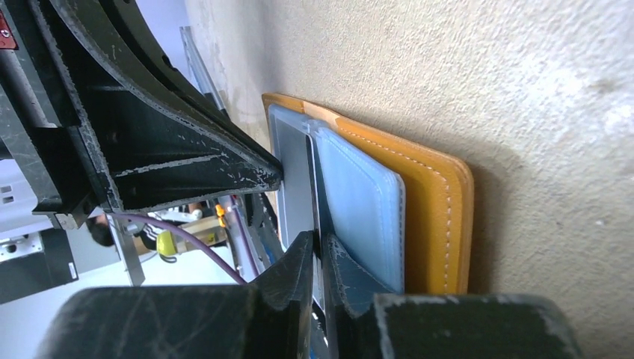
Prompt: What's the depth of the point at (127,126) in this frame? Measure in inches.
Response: About 5.8 in.

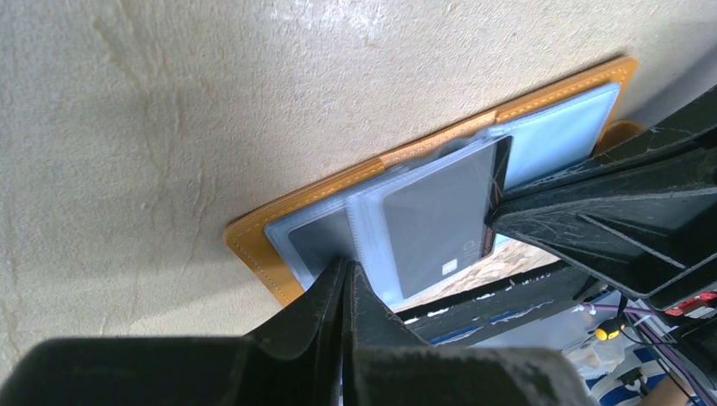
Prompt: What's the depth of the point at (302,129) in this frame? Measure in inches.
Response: About 4.1 in.

